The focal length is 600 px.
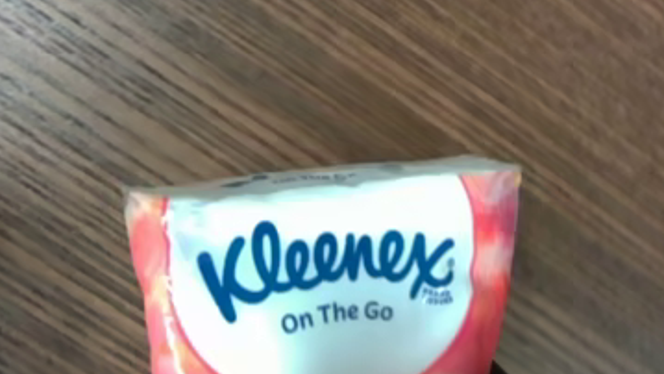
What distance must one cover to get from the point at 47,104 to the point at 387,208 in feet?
0.230

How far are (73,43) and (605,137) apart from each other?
0.102 m

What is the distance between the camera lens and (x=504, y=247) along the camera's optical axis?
0.072 m

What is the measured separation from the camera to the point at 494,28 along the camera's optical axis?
0.114 metres

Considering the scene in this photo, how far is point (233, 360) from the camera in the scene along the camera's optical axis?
0.211 feet

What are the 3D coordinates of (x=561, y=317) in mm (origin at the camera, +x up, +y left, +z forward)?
(-25, -44, 116)

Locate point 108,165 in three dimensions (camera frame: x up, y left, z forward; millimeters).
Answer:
(4, 40, 106)

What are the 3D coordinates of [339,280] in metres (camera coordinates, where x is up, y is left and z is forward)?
(-0.010, -0.001, 0.065)

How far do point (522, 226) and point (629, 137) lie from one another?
0.028m

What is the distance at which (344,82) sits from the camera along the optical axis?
111 millimetres

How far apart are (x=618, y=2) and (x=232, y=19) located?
76 millimetres

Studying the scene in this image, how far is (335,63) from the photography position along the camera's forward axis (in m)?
0.111

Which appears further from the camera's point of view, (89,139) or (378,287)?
(89,139)

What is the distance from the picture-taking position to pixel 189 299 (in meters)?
0.065

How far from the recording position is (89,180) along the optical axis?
0.106m

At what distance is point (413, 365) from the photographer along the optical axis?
0.221 feet

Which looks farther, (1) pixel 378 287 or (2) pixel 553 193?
(2) pixel 553 193

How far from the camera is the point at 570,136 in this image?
116mm

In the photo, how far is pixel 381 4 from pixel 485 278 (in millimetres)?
62

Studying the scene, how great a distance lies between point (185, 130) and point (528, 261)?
6.8 centimetres

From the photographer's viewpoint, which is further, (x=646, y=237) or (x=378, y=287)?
(x=646, y=237)
